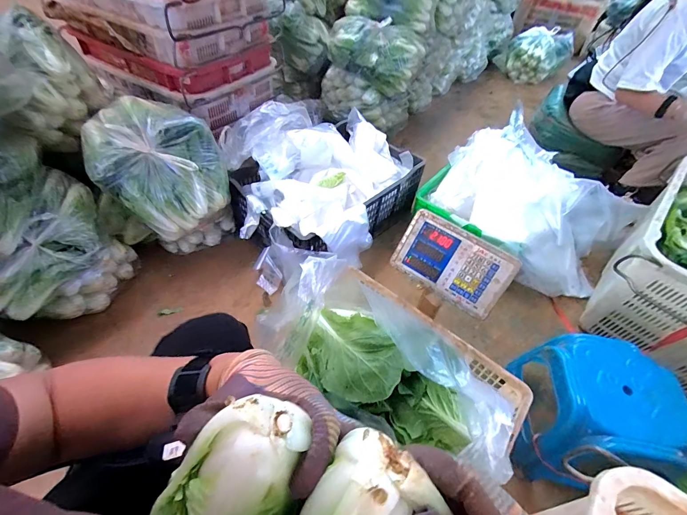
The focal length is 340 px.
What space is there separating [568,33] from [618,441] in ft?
8.33

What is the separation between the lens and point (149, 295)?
1.00 m

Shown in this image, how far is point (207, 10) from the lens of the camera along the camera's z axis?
0.95 m

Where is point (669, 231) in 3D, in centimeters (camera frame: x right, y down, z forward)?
(93.4, -7.6, 96.0)

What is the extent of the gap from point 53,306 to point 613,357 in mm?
1325

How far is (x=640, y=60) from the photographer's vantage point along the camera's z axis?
1153 millimetres

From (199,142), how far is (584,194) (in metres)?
1.21

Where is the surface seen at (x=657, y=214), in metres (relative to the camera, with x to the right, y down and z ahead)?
(0.819, -0.113, 0.877)

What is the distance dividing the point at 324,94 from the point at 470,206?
3.027 feet

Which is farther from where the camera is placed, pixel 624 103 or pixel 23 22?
pixel 624 103

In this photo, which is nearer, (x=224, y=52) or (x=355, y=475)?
(x=355, y=475)

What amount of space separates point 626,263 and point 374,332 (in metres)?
0.75

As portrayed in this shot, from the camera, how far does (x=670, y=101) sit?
110.9 centimetres

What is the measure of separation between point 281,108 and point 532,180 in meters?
0.88

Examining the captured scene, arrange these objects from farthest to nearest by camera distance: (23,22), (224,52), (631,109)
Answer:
(631,109)
(224,52)
(23,22)

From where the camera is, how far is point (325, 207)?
107.2 centimetres

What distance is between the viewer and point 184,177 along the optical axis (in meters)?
0.89

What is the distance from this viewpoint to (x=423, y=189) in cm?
125.8

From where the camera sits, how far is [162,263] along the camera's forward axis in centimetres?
108.3

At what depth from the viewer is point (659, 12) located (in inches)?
43.34

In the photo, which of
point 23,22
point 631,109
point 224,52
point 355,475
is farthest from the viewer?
point 631,109

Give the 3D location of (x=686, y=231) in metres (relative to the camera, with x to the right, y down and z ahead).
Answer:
(0.983, -0.075, 0.963)

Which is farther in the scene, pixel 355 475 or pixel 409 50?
pixel 409 50
